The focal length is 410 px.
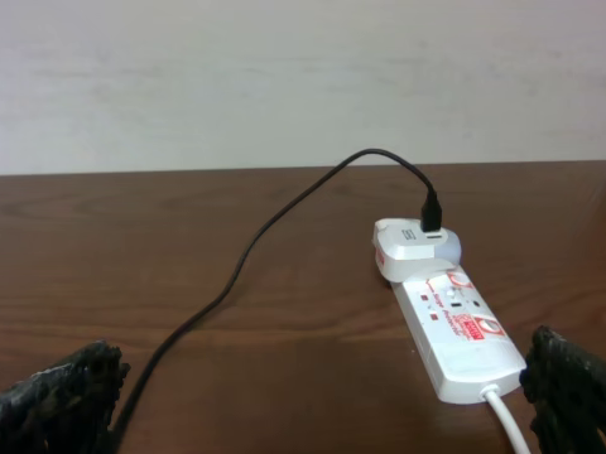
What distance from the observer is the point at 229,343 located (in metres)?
0.325

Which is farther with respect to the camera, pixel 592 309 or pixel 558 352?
pixel 592 309

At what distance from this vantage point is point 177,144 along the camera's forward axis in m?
0.593

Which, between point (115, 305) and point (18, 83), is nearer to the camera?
point (115, 305)

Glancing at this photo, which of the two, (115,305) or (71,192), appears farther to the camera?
(71,192)

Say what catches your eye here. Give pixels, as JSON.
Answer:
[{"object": "black cable", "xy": [221, 296]}, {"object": "thick white cord", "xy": [504, 423]}]

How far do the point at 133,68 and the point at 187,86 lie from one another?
7.1cm

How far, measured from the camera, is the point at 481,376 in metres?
0.265

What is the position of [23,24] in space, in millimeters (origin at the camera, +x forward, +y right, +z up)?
(500, -341, 247)

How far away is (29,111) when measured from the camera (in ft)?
1.814

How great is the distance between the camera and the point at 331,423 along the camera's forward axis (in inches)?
10.44

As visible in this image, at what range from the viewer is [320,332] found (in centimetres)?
33.4

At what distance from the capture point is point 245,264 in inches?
16.40

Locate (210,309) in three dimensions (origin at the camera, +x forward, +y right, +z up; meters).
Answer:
(0.357, -0.080, -0.072)

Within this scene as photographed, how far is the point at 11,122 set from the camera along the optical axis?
55.9cm

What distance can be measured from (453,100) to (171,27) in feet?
1.309

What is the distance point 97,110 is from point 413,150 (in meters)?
0.457

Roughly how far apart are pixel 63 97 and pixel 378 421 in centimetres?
55.2
